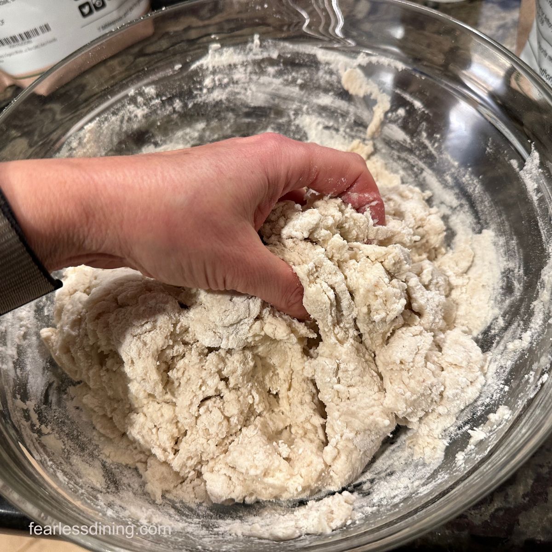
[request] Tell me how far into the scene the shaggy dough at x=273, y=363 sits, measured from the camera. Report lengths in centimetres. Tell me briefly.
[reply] Maybe 29 cm.
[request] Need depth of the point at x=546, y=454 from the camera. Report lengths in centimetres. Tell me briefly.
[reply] Approximately 29 cm.
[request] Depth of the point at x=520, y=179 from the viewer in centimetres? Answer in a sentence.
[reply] It's roughly 30 cm from the lens.
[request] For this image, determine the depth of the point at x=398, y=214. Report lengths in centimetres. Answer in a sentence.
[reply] The camera is 32 cm from the point at x=398, y=214.
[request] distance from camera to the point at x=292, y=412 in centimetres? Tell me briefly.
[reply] Around 29 cm.
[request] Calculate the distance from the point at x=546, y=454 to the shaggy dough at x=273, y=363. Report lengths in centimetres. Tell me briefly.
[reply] Around 15 cm.
